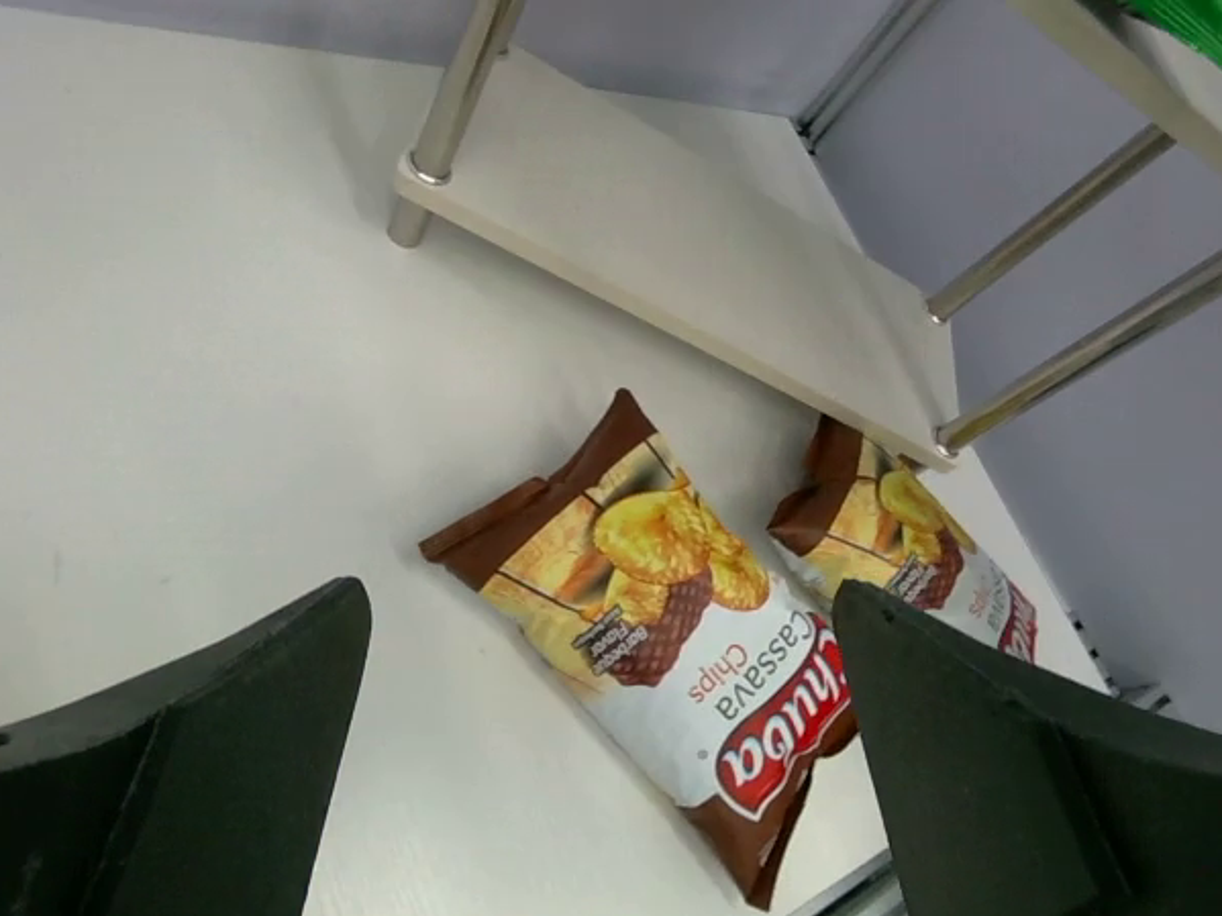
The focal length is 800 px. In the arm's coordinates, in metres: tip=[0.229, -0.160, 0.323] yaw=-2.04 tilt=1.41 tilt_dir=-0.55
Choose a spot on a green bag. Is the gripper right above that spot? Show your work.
Green bag: pixel (1218, 41)
Where the gripper would land: (324, 815)
Error right in the picture ~ 0.288 m
Error up in the picture ~ 0.320 m
Picture right, in the arm's axes = (cos(yaw), sin(yaw)) = (cos(-2.04), sin(-2.04)) = (-0.452, -0.892)
Picture up, in the arm's axes = (-sin(yaw), cos(yaw)) = (0.892, -0.452)
Move = error right * picture right + error up * picture up = 0.288 * (-0.452, -0.892) + 0.320 * (0.892, -0.452) = (0.155, -0.402) m
Goal = tip + move = (0.229, -0.160) + (0.155, -0.402) = (0.384, -0.562) m
Length of the move = sqrt(0.155**2 + (-0.402)**2) = 0.431 m
Lined up (within 0.02 m)? 0.431 >= 0.02, so no
